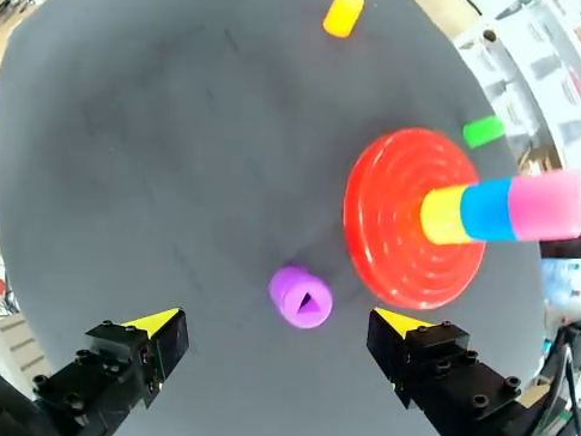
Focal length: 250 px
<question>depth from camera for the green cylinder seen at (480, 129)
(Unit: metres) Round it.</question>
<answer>0.22 metres.</answer>
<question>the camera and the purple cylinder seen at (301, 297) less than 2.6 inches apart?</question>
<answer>Nope.</answer>
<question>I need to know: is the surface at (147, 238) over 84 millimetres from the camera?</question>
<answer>Yep.</answer>
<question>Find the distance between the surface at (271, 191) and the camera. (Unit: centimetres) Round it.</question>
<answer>20 centimetres.</answer>
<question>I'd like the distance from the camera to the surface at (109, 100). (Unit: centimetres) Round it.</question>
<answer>18 centimetres.</answer>
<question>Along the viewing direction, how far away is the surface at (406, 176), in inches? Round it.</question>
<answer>8 inches.</answer>
